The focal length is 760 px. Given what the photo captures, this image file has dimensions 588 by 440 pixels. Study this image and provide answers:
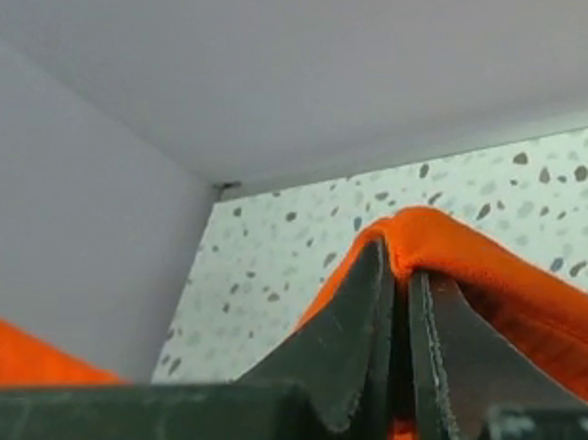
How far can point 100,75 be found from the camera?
971mm

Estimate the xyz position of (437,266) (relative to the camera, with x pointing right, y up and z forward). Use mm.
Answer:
(23, -8, 122)

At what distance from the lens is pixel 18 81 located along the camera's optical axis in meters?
0.986

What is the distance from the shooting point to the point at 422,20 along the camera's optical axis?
2.304 feet

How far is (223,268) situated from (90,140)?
0.245 metres

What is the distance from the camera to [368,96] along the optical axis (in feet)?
2.760

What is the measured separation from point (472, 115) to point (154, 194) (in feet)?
1.629

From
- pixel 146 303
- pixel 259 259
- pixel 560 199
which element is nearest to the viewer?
pixel 560 199

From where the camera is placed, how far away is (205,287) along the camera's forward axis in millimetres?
1045

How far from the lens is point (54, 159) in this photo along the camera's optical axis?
1011 millimetres

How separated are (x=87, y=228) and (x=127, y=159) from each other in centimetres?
11.5

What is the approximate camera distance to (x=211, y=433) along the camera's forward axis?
34 mm

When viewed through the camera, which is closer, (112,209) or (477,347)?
(477,347)

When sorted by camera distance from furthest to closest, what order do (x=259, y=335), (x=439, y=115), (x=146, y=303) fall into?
1. (x=146, y=303)
2. (x=259, y=335)
3. (x=439, y=115)

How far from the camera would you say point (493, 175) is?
0.787m

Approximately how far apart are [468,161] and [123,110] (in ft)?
1.556

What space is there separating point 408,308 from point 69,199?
0.961 meters

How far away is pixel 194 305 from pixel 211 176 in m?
0.203

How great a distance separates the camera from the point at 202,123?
1004 mm

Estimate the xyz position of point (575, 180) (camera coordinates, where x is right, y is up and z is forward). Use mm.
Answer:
(275, 38, 709)

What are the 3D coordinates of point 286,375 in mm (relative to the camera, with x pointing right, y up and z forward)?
(-1, -17, 83)

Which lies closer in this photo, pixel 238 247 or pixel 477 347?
pixel 477 347

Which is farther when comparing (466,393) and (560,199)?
(560,199)
